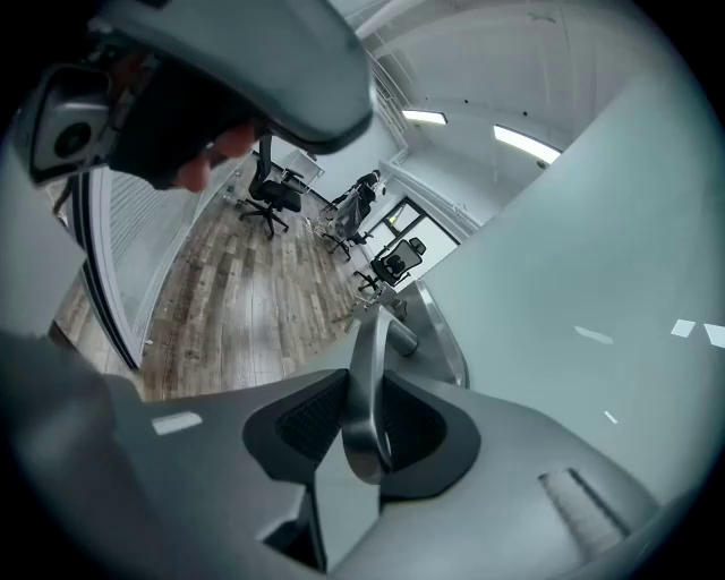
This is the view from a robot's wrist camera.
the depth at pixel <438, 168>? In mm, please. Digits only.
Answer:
3021
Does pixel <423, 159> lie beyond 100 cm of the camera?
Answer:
Yes.
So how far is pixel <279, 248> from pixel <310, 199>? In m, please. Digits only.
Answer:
2.367
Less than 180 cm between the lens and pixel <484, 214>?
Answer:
No.
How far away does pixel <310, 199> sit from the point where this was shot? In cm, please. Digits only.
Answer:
347.6
